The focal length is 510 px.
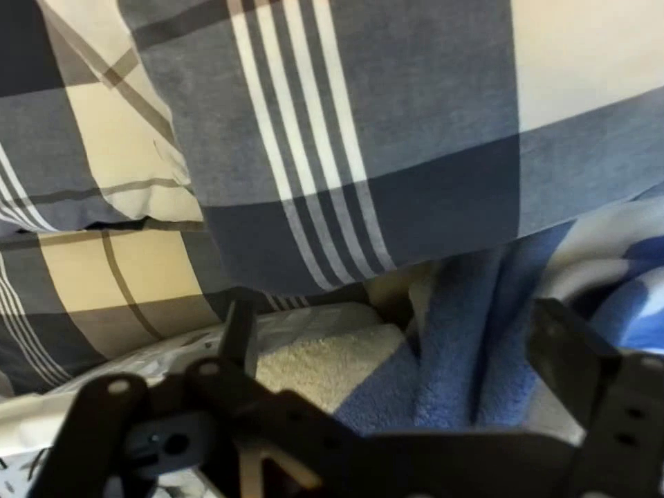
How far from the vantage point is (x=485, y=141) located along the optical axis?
0.205 m

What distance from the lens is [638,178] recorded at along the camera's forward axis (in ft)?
0.788

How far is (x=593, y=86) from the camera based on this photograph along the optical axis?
0.647ft

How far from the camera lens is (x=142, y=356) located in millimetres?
499

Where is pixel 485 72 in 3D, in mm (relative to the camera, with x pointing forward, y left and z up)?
(190, -56, 64)

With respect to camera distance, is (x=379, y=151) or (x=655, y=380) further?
(x=379, y=151)

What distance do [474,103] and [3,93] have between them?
0.284 meters

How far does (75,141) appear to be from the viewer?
0.323 m

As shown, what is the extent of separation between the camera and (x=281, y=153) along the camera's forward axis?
20.4cm

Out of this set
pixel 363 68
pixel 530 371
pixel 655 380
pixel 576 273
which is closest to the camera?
pixel 655 380

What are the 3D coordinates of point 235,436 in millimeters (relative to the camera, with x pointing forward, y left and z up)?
(94, 18, -35)

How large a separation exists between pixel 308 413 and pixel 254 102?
0.456 ft

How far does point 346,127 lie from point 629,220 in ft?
0.855

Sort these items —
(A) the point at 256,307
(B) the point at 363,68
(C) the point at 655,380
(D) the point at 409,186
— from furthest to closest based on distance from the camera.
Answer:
1. (A) the point at 256,307
2. (D) the point at 409,186
3. (B) the point at 363,68
4. (C) the point at 655,380

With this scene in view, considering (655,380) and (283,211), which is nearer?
(655,380)

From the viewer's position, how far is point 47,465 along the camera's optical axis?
8.3 cm

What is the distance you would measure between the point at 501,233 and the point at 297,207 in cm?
10.0

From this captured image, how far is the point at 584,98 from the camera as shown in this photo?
200mm

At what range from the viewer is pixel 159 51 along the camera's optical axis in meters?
0.203

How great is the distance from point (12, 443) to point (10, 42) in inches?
9.51

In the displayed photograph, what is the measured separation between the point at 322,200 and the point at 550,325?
10.0cm

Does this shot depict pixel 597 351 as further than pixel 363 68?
No

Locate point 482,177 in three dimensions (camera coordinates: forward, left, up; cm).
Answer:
(21.5, -6.2, 3.0)
